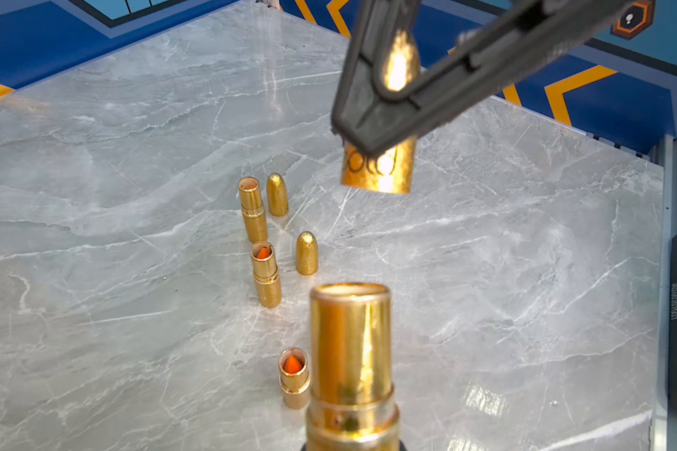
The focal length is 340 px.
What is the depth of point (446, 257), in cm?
32.1
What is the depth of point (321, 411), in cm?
6.4
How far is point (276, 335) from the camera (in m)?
0.262
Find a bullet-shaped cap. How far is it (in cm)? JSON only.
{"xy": [305, 256], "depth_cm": 28.2}
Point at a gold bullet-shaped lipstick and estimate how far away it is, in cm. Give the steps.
Pixel: (352, 411)
Opposite edges: (306, 428), (398, 428)
Size in pixels = 398 - 306 = 92 px
Physical size ≈ 1.8 cm
Distance = focal length · physical size / size in pixels = 340 · 1.8 / 92 = 6.7 cm
